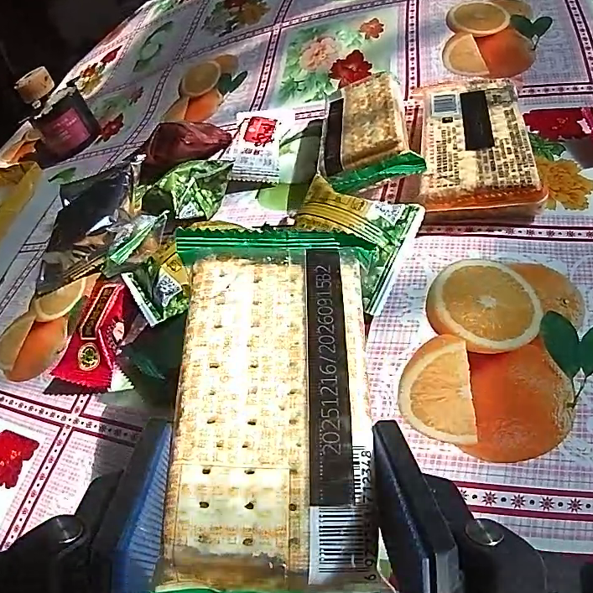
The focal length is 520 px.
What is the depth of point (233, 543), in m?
0.10
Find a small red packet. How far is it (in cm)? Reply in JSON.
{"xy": [87, 360], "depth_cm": 23.9}
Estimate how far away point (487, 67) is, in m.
0.29
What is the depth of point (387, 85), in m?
0.28
